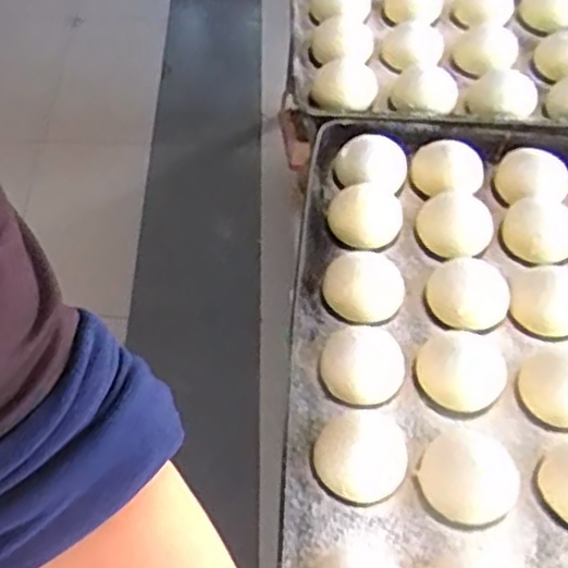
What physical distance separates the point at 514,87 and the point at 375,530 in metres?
0.59

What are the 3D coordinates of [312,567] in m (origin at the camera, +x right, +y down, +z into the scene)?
(0.022, 0.217, 0.559)

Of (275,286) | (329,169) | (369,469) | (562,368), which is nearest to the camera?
(369,469)

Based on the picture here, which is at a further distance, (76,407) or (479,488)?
(479,488)

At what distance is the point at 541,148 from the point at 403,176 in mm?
175

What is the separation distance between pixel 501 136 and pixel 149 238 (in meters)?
1.41

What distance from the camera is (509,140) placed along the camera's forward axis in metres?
0.88

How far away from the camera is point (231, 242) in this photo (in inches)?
75.84

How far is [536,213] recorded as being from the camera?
79.3cm

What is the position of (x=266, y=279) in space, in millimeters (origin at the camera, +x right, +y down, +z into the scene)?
(-46, -9, 1799)

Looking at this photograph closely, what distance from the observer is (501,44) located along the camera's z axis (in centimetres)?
97.3

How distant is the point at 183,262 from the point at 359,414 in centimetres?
144.5

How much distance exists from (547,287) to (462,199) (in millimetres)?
154

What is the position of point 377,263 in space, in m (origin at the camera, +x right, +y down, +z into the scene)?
(0.089, -0.018, 0.749)

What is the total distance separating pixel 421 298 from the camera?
74.6cm

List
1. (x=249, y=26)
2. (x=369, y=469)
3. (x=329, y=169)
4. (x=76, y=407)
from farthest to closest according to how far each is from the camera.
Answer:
(x=249, y=26)
(x=329, y=169)
(x=369, y=469)
(x=76, y=407)

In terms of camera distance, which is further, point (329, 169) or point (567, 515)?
point (329, 169)

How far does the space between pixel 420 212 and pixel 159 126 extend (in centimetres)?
150.6

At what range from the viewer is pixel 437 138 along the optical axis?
0.87 meters

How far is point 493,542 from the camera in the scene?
0.59 m

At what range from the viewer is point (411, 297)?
750mm

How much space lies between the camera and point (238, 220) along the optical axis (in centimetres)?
191.6

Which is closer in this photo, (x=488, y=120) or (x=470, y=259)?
(x=470, y=259)
